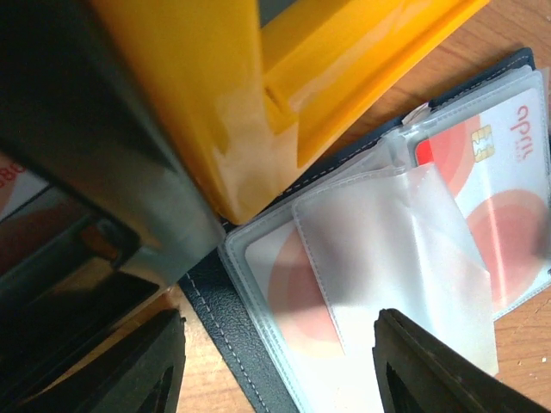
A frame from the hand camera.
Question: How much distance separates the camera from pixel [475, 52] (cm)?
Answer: Approximately 12.6 cm.

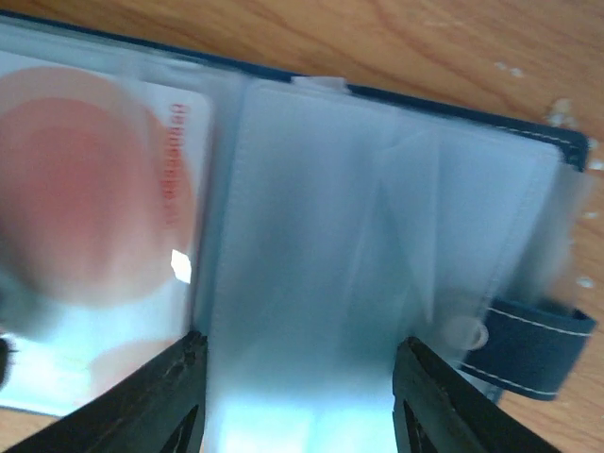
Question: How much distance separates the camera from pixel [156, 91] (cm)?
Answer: Approximately 7.7 cm.

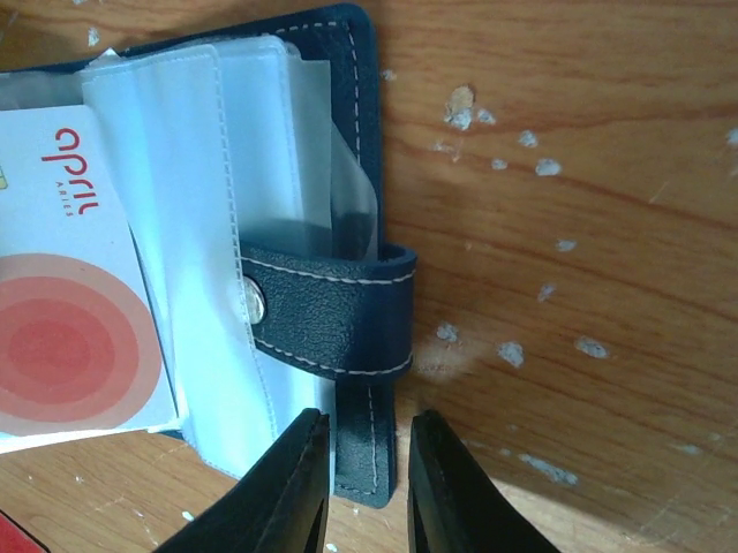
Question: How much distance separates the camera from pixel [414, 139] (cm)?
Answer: Approximately 8.1 cm.

